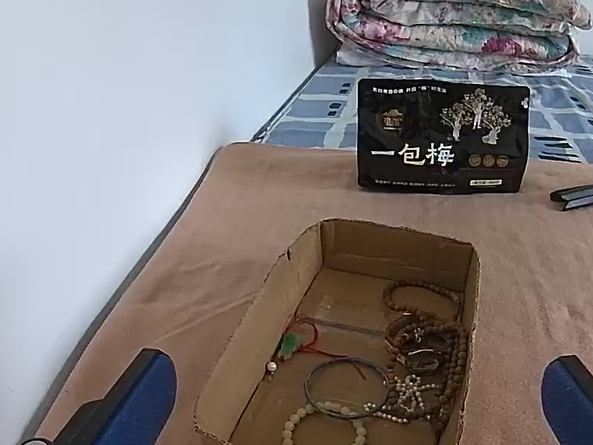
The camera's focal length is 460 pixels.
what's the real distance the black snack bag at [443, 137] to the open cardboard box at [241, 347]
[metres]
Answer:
0.385
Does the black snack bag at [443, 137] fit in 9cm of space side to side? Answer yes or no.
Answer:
No.
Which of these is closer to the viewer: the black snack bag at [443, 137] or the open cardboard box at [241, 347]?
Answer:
open cardboard box
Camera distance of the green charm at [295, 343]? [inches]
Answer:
15.6
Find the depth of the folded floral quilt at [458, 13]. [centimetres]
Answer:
112.3
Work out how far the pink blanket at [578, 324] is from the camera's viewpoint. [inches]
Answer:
16.1
